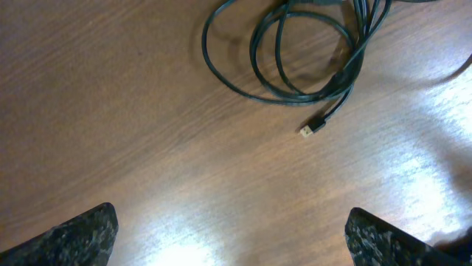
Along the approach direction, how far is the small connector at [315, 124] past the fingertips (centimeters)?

Roughly 21.2 centimetres

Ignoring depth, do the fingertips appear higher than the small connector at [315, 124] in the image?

No

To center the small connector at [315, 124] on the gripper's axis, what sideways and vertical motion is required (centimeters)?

10.2 centimetres to the right and 5.4 centimetres down

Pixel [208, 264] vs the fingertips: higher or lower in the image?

Lower

